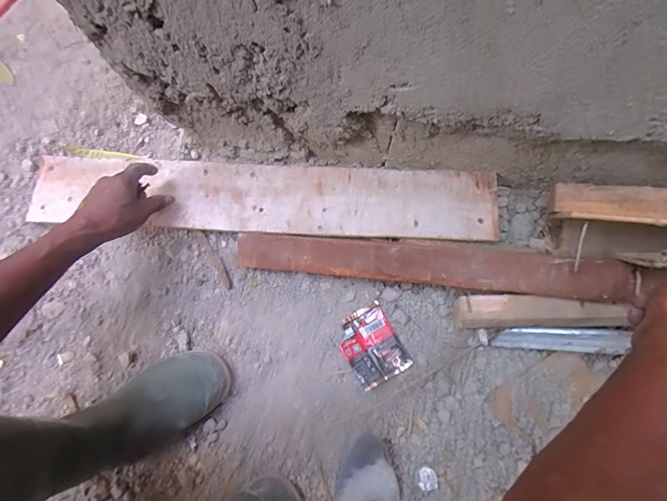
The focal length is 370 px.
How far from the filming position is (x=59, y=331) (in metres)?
0.57

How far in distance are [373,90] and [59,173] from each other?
0.55 m

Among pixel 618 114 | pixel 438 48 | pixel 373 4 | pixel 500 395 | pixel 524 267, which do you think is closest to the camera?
pixel 373 4

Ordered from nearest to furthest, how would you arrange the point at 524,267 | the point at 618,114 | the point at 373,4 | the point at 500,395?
1. the point at 373,4
2. the point at 618,114
3. the point at 524,267
4. the point at 500,395

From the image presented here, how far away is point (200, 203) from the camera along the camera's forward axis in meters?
0.59

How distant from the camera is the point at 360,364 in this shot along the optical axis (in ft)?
1.84

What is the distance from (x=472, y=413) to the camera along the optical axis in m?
0.55

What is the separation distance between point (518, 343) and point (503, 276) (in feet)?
0.39

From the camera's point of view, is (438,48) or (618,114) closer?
(438,48)

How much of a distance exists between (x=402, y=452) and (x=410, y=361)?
0.435 ft

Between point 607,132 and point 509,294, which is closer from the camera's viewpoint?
point 607,132

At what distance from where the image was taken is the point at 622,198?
47.4 centimetres

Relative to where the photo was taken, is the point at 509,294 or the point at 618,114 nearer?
the point at 618,114

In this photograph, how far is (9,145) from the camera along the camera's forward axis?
0.62m

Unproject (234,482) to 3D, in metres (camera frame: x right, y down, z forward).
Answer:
(-0.146, 0.340, 0.538)

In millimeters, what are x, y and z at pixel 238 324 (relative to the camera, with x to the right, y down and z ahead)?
(-152, 118, 584)

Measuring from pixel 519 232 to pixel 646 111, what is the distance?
0.24 meters

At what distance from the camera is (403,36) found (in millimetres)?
323

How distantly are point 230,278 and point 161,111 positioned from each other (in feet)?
0.86

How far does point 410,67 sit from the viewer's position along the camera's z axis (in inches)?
14.13

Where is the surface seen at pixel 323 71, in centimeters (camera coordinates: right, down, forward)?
(-1.1, -18.7, 38.3)

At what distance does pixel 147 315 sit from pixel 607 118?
0.67 m

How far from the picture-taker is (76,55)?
0.68 metres
